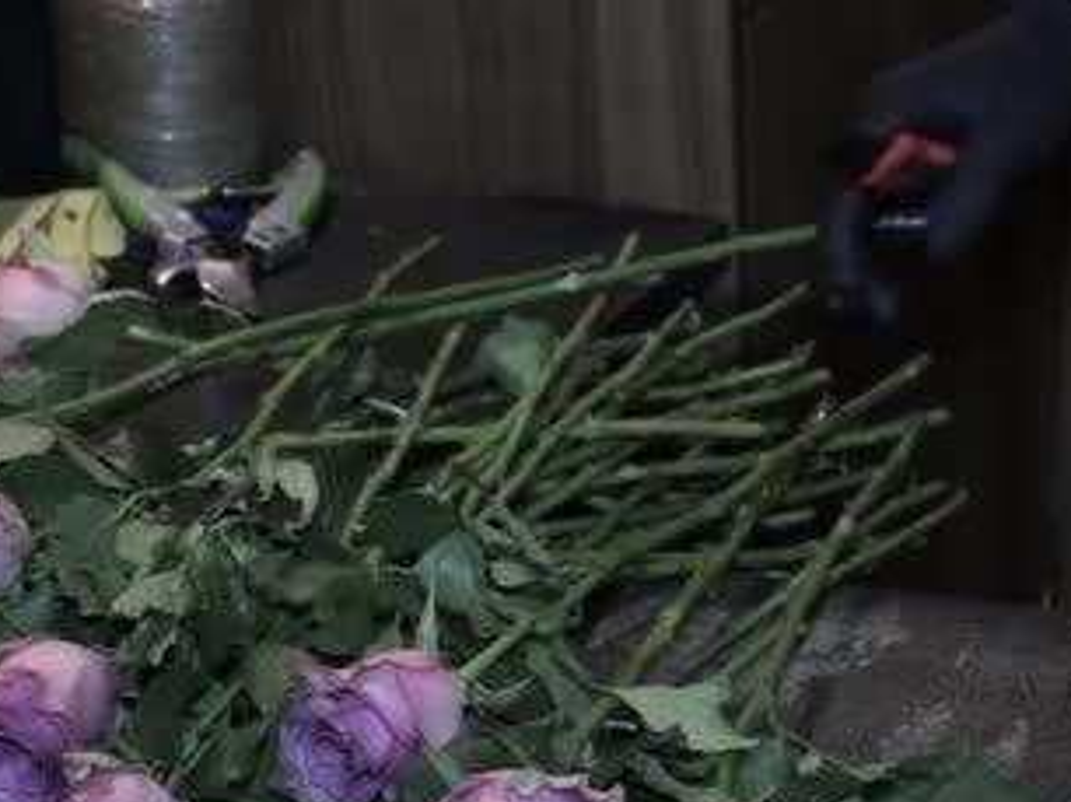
I'd like to know the width of the pruning shears at pixel column 215, row 225.
A) 0.03 meters B) 0.06 meters C) 0.01 meters D) 0.12 meters
B
Please identify which of the pruning shears at pixel column 215, row 225 and the green stem at pixel column 414, row 313 is nearest the camera.
A) the green stem B) the pruning shears
A
